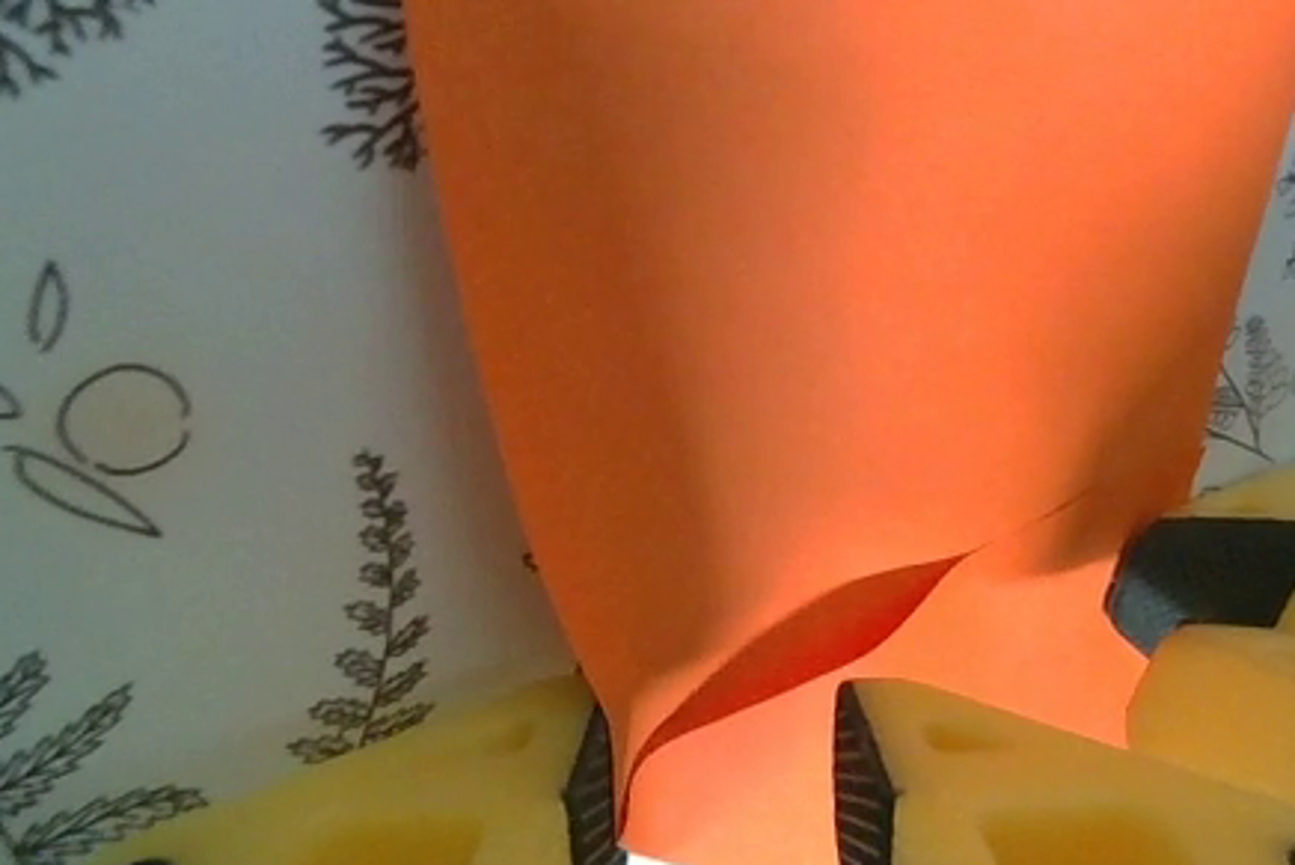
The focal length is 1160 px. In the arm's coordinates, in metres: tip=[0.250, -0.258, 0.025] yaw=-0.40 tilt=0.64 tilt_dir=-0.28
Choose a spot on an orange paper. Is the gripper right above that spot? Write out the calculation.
Orange paper: pixel (877, 126)
Spot straight below the gripper: (671, 671)
Gap right in the picture ≈ 0.022 m
Gap up in the picture ≈ 0.045 m
Picture right, in the arm's axes = (cos(yaw), sin(yaw)) = (cos(-0.40), sin(-0.40)) = (0.921, -0.389)
Picture up, in the arm's axes = (-sin(yaw), cos(yaw)) = (0.389, 0.921)
Move = gap right × picture right + gap up × picture up = 0.022 × (0.921, -0.389) + 0.045 × (0.389, 0.921) = (0.038, 0.033) m
Goal = tip + move = (0.250, -0.258) + (0.038, 0.033) = (0.288, -0.225) m
Distance to move = √(0.038² + 0.033²) = 0.050 m
Lined up (within 0.02 m)? 0.050 ≥ 0.02, so no
